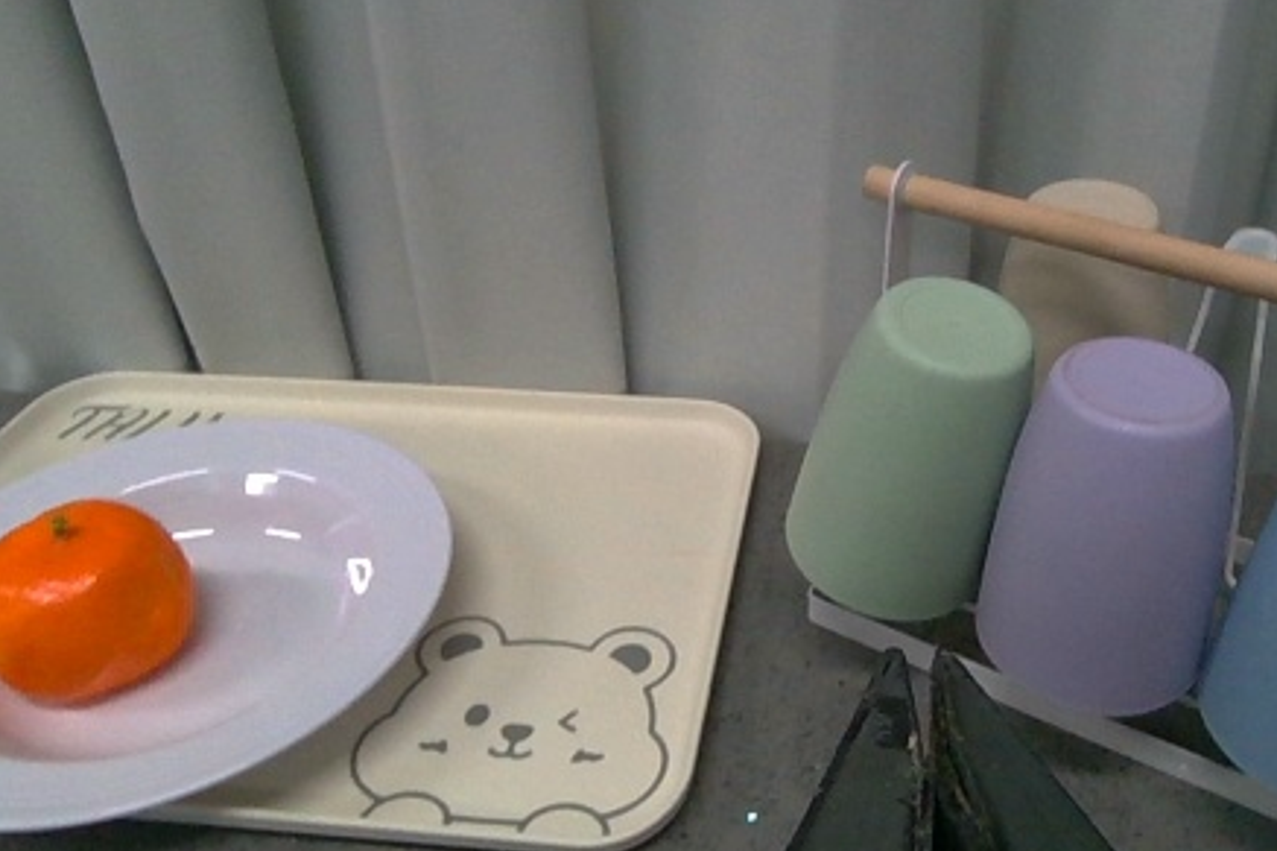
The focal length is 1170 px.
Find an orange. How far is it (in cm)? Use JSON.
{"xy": [80, 595], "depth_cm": 42.1}
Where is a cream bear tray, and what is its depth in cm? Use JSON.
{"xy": [594, 504], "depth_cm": 55.6}
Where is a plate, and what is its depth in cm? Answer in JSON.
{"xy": [314, 533], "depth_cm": 52.5}
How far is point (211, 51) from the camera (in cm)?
51.1
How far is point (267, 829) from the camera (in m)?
0.396
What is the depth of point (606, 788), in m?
0.418
